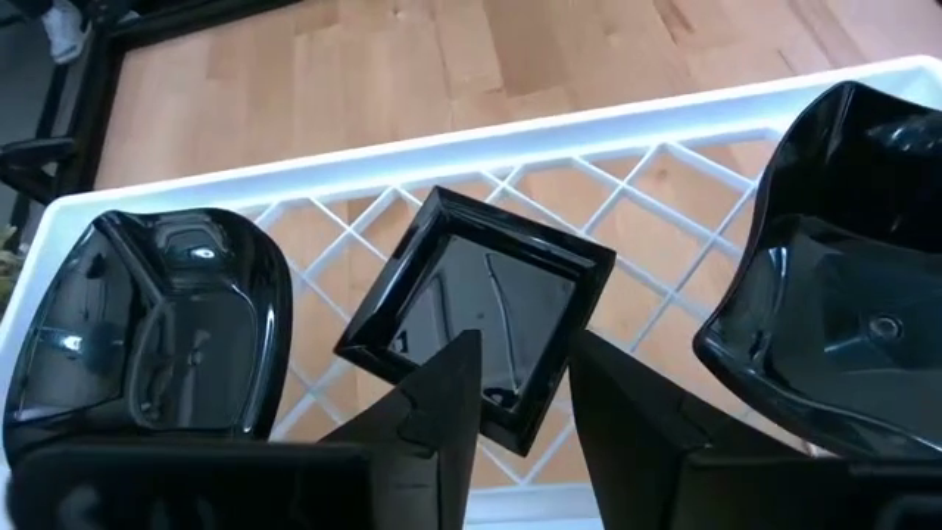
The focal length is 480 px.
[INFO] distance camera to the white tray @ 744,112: 6.7 inches
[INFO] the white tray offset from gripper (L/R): right: 3.4 inches
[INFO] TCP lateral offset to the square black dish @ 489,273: left: 0.2 inches
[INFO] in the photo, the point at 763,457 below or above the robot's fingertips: below
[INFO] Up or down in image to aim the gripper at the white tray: up
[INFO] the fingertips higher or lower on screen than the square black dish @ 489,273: lower
